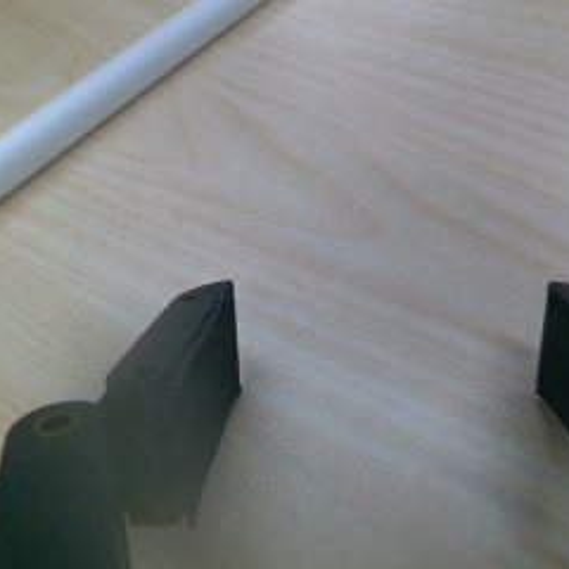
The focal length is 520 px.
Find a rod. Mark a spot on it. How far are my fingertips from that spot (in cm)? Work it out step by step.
Where the fingertips would meet: at (383, 314), depth ≈ 11.2 cm
Rod: at (43, 133), depth ≈ 14.3 cm
Ahead = object depth − fingertip depth = 14.3 − 11.2 = 3.1 cm
Right of the fingertips ≈ -9.3 cm
Down from the fingertips ≈ -4.9 cm
Distance = √(ahead² + right² + down²) = √(3.1² + (-9.3)² + (-4.9)²) = 11.0 cm
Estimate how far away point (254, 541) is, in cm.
9.5
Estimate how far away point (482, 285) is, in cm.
12.3
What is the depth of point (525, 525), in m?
0.097
